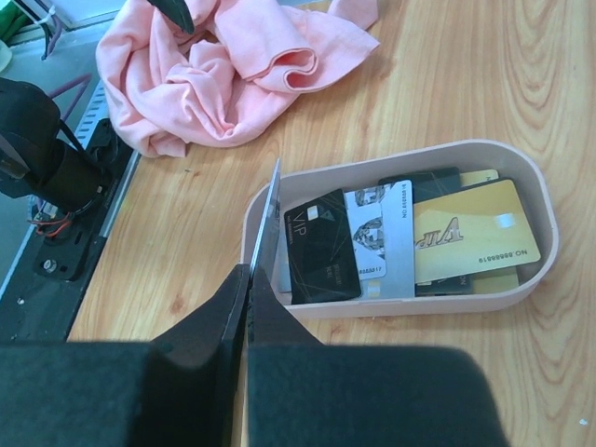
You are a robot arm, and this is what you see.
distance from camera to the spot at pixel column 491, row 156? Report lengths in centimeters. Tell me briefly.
Roughly 26.4 cm from the viewpoint.
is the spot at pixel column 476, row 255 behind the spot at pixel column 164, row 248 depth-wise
nope
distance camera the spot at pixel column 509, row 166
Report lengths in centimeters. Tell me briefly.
Looks like 25.9 cm.
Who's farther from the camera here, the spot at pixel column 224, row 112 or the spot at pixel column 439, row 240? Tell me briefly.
The farther one is the spot at pixel column 224, row 112.
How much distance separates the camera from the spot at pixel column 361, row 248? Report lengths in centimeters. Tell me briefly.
Depth: 28.0 cm.
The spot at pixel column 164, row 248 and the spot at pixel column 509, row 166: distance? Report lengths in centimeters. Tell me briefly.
Somewhere around 28.7 cm.
